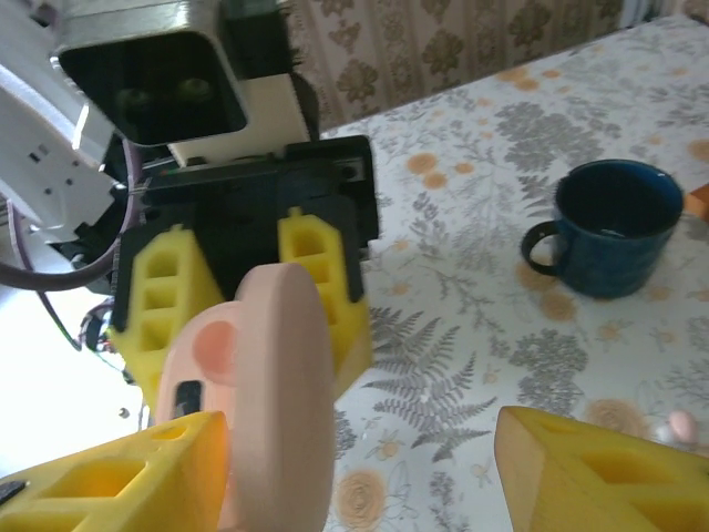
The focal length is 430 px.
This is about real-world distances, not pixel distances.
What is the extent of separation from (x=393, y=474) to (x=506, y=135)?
42.0 centimetres

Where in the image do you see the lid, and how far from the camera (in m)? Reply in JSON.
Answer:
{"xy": [283, 388], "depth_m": 0.079}

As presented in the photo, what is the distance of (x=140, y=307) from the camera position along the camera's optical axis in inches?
5.28

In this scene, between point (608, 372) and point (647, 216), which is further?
point (647, 216)

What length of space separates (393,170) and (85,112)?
1.196 feet

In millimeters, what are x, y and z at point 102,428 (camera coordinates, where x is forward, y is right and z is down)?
(419, -250, 159)

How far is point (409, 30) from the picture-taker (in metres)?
0.650

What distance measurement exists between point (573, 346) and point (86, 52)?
37.0cm

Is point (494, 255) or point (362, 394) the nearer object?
point (362, 394)

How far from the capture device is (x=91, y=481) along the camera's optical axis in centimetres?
7.0

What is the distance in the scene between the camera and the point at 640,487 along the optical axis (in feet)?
0.196

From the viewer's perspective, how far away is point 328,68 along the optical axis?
66.7 centimetres

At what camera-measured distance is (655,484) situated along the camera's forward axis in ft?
0.200

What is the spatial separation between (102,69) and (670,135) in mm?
558

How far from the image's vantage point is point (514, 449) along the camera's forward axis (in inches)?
3.30

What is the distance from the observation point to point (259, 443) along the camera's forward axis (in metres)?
0.073

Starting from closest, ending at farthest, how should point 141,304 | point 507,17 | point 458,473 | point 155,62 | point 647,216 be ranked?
point 155,62
point 141,304
point 458,473
point 647,216
point 507,17

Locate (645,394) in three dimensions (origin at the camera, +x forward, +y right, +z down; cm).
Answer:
(31.9, 21.5, 9.6)
